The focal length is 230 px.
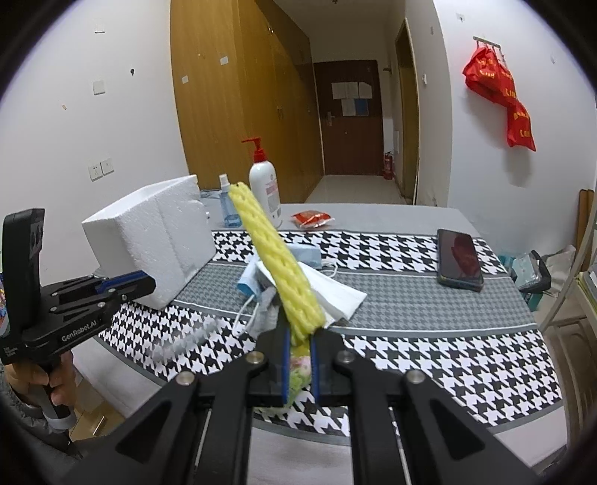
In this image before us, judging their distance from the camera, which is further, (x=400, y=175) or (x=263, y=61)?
(x=400, y=175)

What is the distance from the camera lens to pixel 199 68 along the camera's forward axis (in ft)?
3.664

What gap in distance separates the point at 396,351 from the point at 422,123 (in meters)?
1.970

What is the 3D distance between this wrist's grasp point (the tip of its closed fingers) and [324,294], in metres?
0.137

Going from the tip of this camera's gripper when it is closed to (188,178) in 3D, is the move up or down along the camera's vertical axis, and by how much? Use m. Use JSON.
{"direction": "up", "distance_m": 0.162}

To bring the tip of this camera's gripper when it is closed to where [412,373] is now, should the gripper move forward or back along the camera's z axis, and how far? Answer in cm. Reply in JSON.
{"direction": "back", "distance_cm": 6.9}

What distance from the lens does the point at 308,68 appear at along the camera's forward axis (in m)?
2.590

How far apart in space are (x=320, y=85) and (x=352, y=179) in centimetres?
172.8

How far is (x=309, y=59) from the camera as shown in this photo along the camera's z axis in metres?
2.603

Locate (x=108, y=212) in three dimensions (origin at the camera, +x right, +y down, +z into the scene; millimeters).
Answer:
(-359, -78, 314)

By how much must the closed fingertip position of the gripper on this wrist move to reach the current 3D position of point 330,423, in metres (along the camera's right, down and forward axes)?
(0.027, 0.112, 0.030)

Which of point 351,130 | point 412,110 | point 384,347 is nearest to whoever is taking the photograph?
point 384,347

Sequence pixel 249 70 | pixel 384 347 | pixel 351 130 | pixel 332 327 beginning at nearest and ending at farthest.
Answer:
pixel 384 347 → pixel 332 327 → pixel 249 70 → pixel 351 130

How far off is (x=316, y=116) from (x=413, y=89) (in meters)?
1.761

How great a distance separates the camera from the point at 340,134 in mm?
3409

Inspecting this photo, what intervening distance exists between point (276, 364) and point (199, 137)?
1.797 m

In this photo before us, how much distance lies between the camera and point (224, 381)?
0.061 meters

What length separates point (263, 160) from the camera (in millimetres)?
424

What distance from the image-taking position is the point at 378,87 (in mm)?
2776

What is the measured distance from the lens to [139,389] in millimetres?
186

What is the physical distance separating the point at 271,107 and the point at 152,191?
169.0cm

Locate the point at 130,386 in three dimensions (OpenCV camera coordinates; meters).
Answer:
(-0.207, 0.163, 0.188)

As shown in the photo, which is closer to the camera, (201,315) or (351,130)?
(201,315)

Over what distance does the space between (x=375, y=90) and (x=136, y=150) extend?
3.464 m

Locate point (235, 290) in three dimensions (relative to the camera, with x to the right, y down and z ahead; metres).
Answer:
(-0.096, 0.055, 0.335)

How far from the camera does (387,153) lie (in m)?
3.320

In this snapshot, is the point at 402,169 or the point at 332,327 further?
the point at 402,169
